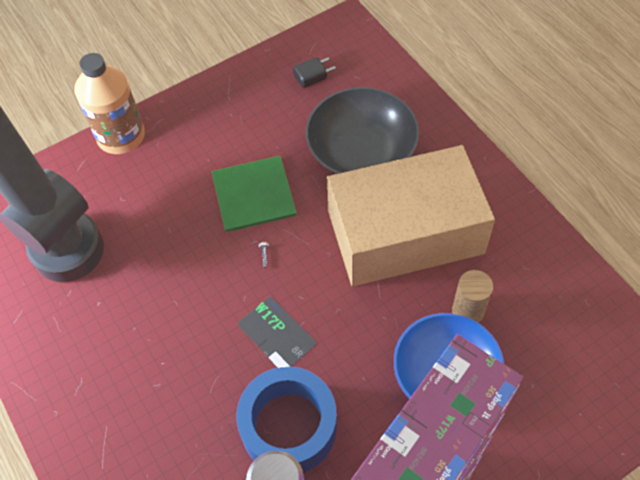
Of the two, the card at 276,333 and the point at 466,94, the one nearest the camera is the card at 276,333.
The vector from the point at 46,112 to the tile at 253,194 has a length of 1073 mm.
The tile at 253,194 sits 1061 mm from the camera.
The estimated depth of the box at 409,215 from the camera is 949 mm.
